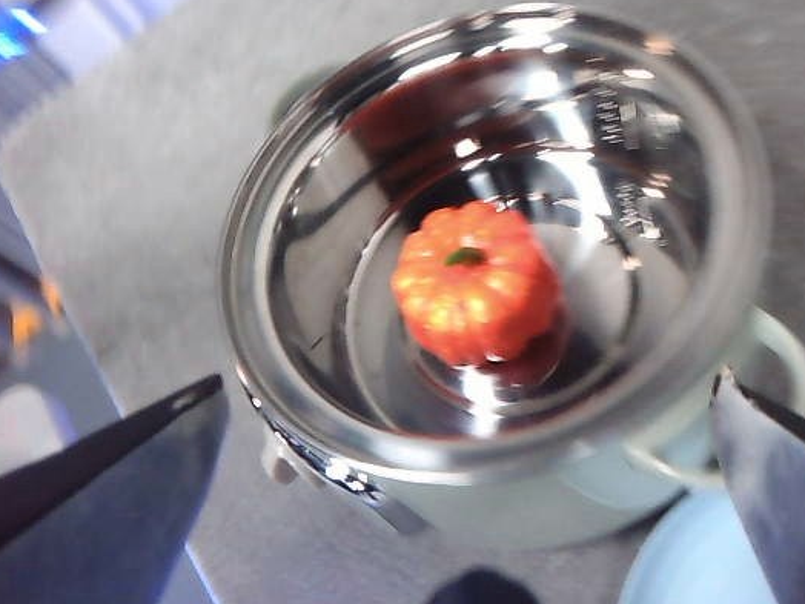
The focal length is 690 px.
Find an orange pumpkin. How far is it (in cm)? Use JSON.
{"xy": [475, 280], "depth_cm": 30.8}
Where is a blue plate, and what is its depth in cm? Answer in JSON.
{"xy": [696, 575], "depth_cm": 31.6}
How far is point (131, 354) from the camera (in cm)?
48.7
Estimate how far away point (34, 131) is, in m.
0.67
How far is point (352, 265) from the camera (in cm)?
39.1
